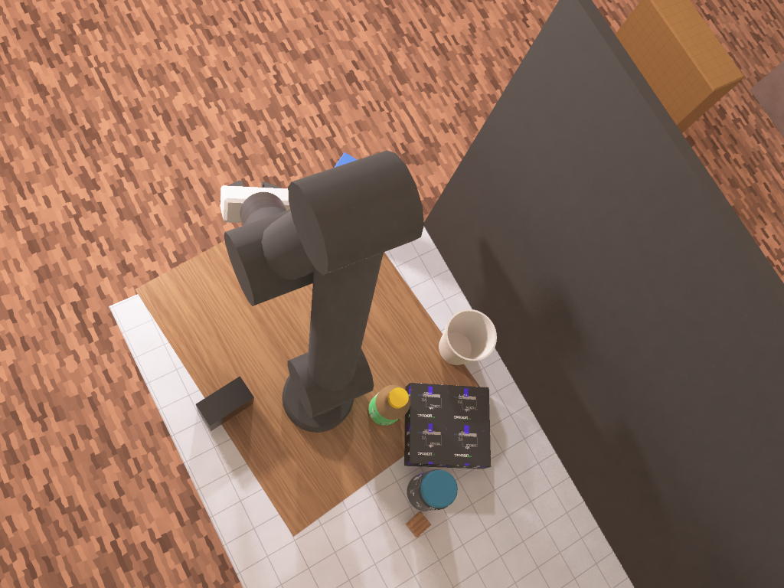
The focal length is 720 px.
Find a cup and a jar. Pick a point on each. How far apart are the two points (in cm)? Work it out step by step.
Cup: pixel (467, 338), depth ≈ 128.4 cm
Jar: pixel (432, 490), depth ≈ 109.1 cm
Offset in the image plane ≈ 23.1 cm
Depth offset = 128.4 − 109.1 = 19.3 cm
Straight-line distance = √(offset in the image plane² + depth offset²) = √(23.1² + 19.3²) = 30.1 cm
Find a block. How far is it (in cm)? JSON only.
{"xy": [418, 524], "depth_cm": 115.7}
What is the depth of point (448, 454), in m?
1.177
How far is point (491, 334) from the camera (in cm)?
121.1
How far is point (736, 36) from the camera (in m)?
2.630
